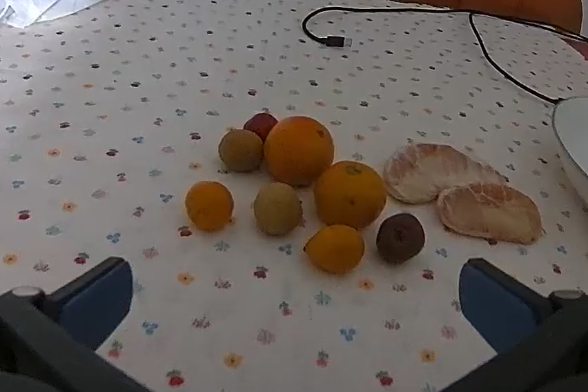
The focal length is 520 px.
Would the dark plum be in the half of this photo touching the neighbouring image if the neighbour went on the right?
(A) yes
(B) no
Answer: (A)
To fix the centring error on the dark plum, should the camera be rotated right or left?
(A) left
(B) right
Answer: (B)
